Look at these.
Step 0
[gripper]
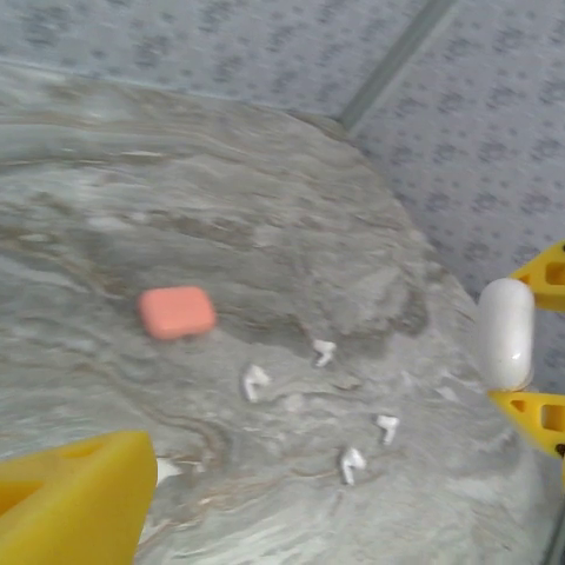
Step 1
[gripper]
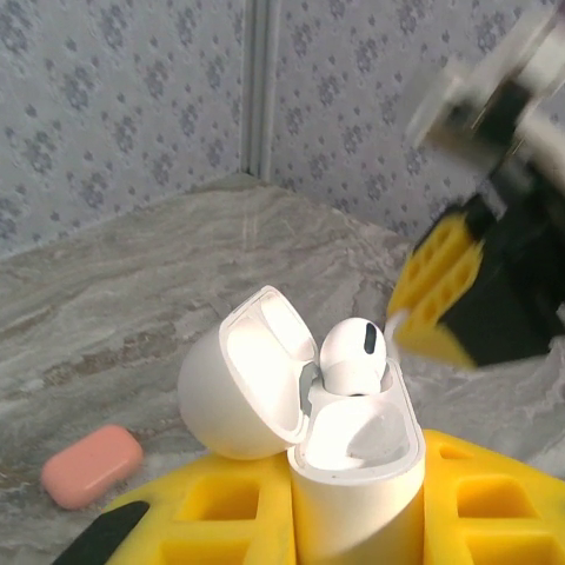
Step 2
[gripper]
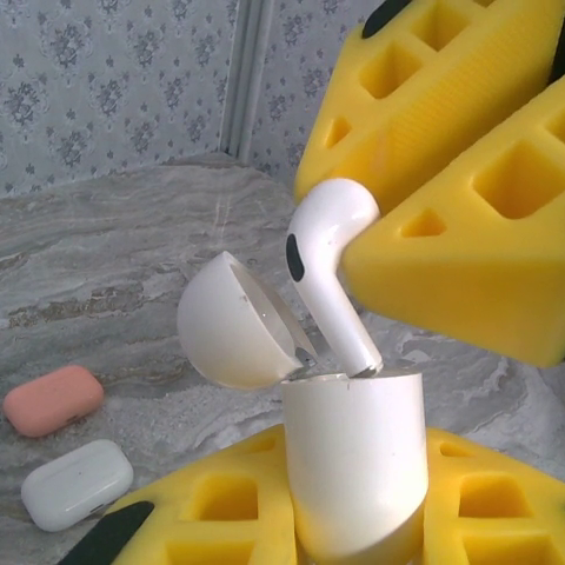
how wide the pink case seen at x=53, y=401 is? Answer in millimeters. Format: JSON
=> {"answer_mm": 41}
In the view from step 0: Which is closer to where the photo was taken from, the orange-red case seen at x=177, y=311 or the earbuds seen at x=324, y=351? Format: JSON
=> {"answer": "orange-red case"}
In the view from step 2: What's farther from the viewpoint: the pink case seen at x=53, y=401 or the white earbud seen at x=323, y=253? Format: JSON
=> {"answer": "pink case"}
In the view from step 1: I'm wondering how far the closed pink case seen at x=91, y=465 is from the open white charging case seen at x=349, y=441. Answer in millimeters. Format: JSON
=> {"answer_mm": 321}
